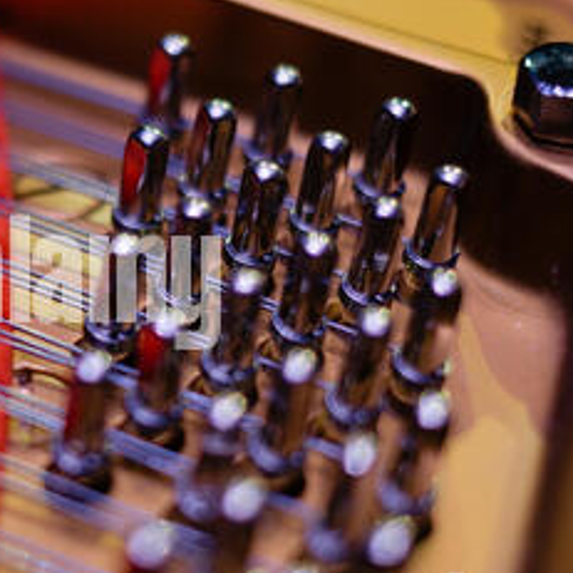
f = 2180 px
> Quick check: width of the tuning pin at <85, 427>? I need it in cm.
It's about 0.7 cm across.
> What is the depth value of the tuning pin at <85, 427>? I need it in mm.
402 mm or so.
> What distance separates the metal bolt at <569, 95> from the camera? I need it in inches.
About 17.3 in from the camera.
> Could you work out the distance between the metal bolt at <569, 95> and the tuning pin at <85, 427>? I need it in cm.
About 12.3 cm.
